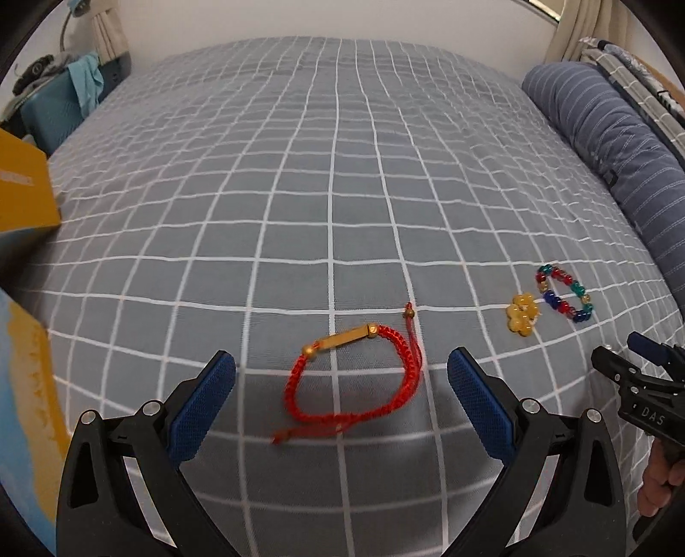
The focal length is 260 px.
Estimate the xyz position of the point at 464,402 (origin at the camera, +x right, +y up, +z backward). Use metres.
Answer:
(0.050, -0.049, -0.091)

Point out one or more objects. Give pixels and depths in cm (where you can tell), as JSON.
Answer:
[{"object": "multicoloured bead bracelet", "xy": [564, 292]}, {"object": "rolled blue striped duvet", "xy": [617, 150]}, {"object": "red cord bracelet", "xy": [353, 379]}, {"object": "bed", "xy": [330, 172], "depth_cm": 23.8}]

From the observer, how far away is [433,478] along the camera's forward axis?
0.327ft

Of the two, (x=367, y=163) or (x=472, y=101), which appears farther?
(x=472, y=101)

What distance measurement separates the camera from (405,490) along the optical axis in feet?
0.317

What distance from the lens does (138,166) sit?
248mm

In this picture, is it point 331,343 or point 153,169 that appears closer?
point 331,343

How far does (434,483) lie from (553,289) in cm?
18.8

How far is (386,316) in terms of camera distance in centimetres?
15.4

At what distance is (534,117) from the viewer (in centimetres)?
50.4

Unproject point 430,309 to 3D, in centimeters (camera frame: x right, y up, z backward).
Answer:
(5.6, -1.8, -15.8)

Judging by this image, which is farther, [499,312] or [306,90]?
[306,90]

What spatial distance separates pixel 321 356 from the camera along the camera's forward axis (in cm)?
13.8

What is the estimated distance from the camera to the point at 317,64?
484 mm

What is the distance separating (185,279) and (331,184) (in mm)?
147

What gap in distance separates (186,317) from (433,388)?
0.492ft

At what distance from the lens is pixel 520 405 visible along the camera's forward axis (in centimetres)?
6.2

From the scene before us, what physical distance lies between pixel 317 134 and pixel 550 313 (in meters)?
0.311
